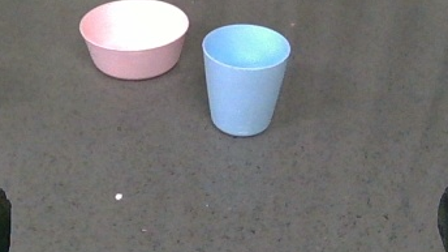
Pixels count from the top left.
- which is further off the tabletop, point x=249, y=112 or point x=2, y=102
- Point x=249, y=112.
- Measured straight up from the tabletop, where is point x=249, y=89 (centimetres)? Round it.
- Approximately 6 cm.
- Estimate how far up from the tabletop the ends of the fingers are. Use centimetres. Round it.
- Approximately 23 cm.
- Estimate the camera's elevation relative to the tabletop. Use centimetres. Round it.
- Approximately 31 cm.
